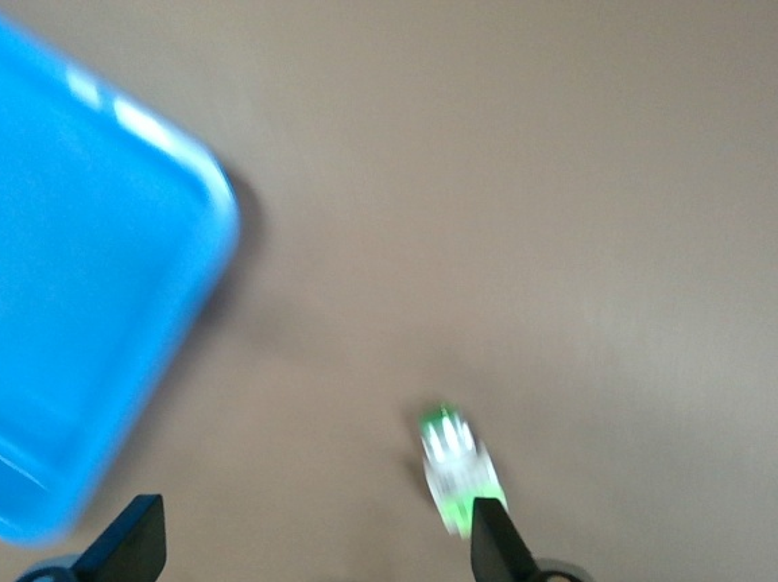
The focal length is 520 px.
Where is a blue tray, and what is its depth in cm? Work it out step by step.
Position in the image: (78, 222)
Opposite edges: (76, 65), (76, 516)
Apparent span = 516 - 65 = 451 px
Actual span ≈ 25.8 cm
Depth = focal length × actual span / apparent span = 520 × 25.8 / 451 = 29.7 cm
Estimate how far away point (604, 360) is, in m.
0.300
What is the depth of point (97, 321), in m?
0.322
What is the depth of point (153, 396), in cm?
32.6
